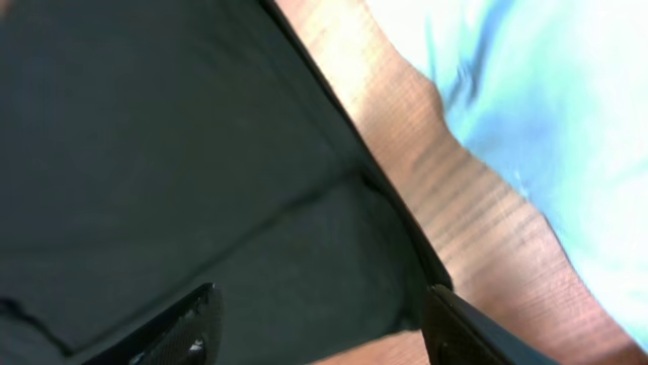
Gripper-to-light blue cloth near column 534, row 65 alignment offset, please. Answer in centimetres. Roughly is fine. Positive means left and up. -11, +6
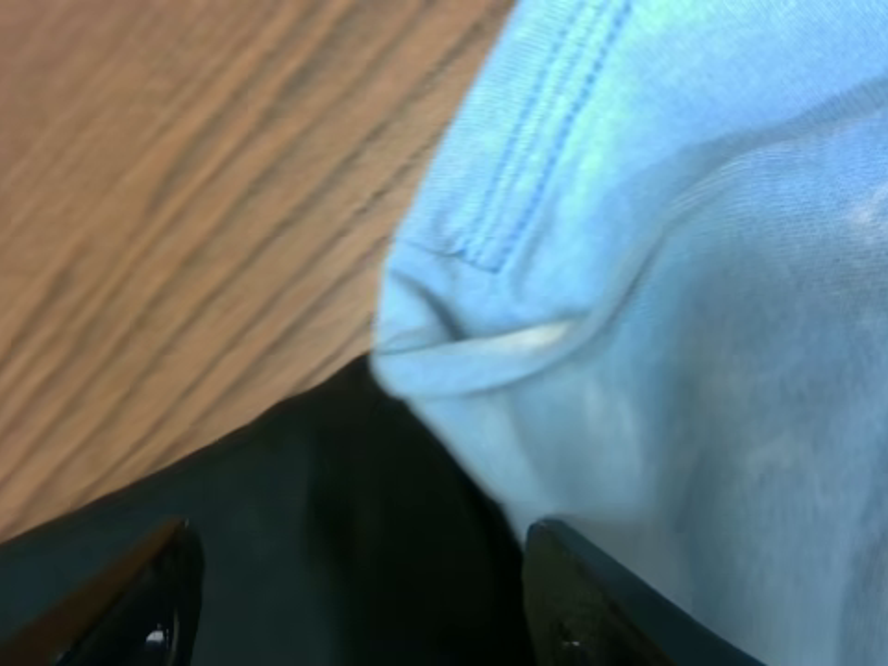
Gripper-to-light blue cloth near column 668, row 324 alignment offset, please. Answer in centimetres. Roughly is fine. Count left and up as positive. -5, +3
